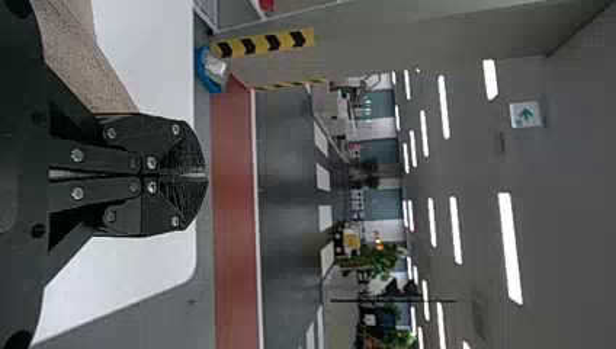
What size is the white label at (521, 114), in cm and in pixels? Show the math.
Real span ≈ 23.9 cm
Edge pixels: (510, 116), (539, 113)
Apparent span = √((539 − 510)² + (116 − 113)²) = 29 px
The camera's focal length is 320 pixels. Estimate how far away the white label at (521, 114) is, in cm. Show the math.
Depth = focal length × real span ÷ apparent span = 320 × 23.9 ÷ 29 = 263.7 cm
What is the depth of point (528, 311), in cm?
336.1
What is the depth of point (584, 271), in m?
2.405
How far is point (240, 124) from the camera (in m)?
2.906
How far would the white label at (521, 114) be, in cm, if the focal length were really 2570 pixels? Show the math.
Depth = focal length × real span ÷ apparent span = 2570 × 23.9 ÷ 29 = 2118.0 cm
